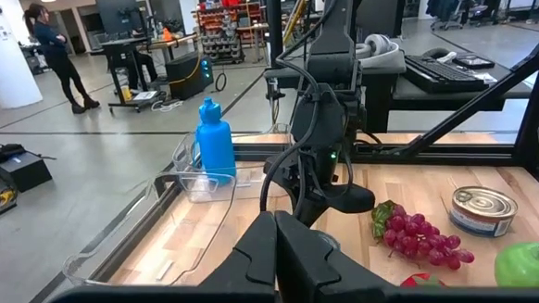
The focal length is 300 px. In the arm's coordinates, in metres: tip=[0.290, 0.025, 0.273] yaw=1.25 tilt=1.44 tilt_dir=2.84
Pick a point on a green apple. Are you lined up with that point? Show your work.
Green apple: pixel (519, 258)
Where the gripper would land if lowered straight down: below the picture
Offset right in the picture ~ 0.286 m
Offset up in the picture ~ 0.178 m
Picture right, in the arm's axes = (cos(yaw), sin(yaw)) = (cos(1.25), sin(1.25)) = (0.315, 0.949)
Picture up, in the arm's axes = (-sin(yaw), cos(yaw)) = (-0.949, 0.315)
Move = offset right * picture right + offset up * picture up = 0.286 * (0.315, 0.949) + 0.178 * (-0.949, 0.315) = (-0.079, 0.327) m
Goal = tip + move = (0.290, 0.025) + (-0.079, 0.327) = (0.211, 0.352) m
Length of the move = sqrt((-0.079)**2 + 0.327**2) = 0.336 m
Lined up (within 0.02 m)? 0.336 >= 0.02, so no
